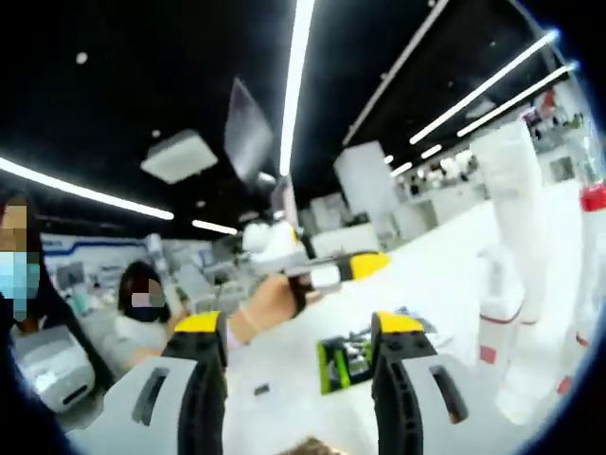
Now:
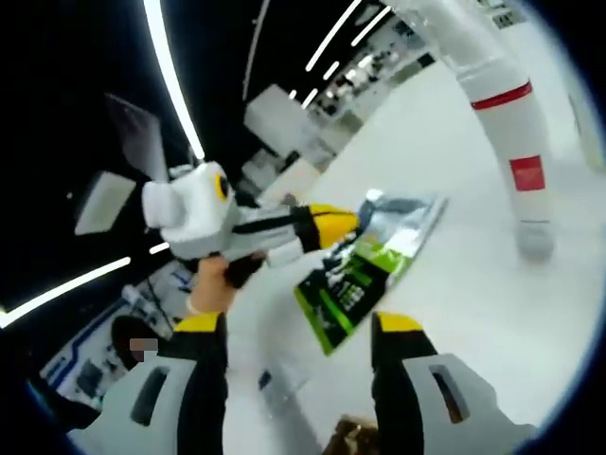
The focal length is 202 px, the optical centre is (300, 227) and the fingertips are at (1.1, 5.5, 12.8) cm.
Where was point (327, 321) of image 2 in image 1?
[333, 374]
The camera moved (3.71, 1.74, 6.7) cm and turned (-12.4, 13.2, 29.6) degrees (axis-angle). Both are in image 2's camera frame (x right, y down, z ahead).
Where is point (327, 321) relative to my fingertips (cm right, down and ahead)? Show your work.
Same point in image 1: (333, 374)
Lens distortion: too large to triangulate
Estimated depth ≈ 15.8 cm
Right of the camera ≈ 2.3 cm
Down from the camera ≈ 8.1 cm
Offset = (right, down, depth) - fingertips = (2.3, 8.1, 15.8) - (1.1, 5.5, 12.8) = (1.2, 2.6, 3.0) cm
Between the fingers? no
